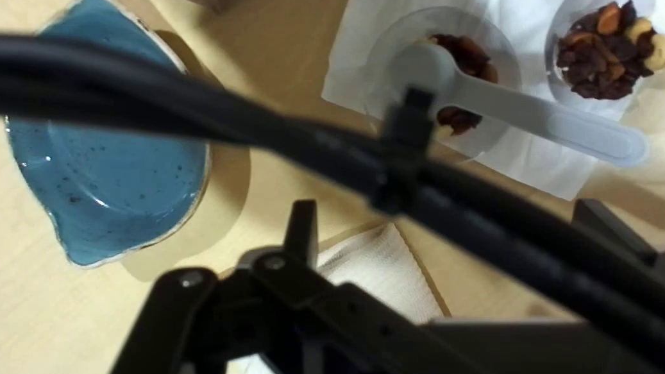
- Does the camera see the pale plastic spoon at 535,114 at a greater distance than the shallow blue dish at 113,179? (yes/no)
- No
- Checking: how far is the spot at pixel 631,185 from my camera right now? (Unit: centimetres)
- ~30.6 cm
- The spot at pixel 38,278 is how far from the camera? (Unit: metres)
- ~0.478 m
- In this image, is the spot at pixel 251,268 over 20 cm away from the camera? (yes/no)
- No
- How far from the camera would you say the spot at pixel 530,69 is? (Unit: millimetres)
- ~302 mm
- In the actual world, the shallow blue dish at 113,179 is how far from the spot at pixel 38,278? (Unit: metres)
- ~0.150 m
